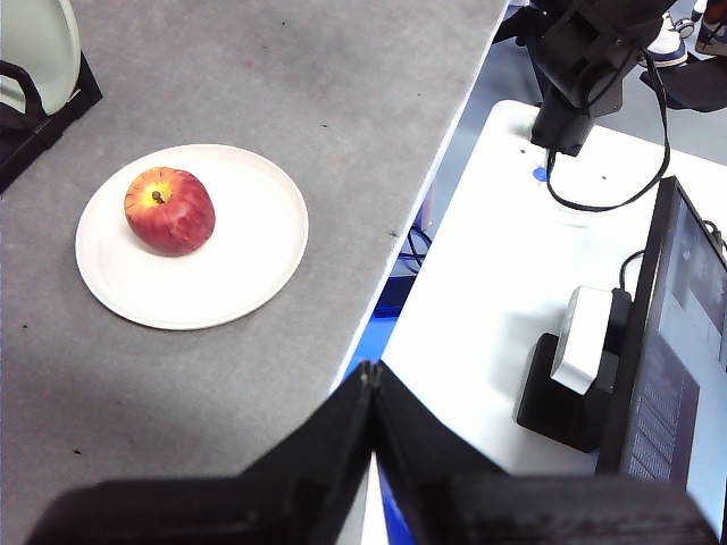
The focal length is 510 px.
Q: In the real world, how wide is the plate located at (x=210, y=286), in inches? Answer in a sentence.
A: The span of the plate located at (x=210, y=286) from edge to edge is 7.8 inches.
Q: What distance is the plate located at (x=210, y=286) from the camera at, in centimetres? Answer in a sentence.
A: From where the picture was taken, the plate located at (x=210, y=286) is about 46.2 centimetres away.
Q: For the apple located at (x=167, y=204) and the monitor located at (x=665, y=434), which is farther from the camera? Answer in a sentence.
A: Of the apple located at (x=167, y=204) and the monitor located at (x=665, y=434), the more distant from the viewpoint is the apple.
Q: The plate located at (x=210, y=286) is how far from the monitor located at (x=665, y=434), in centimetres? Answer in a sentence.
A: In the real scene, the monitor located at (x=665, y=434) and the plate located at (x=210, y=286) are separated by 36.7 centimetres, point to point.
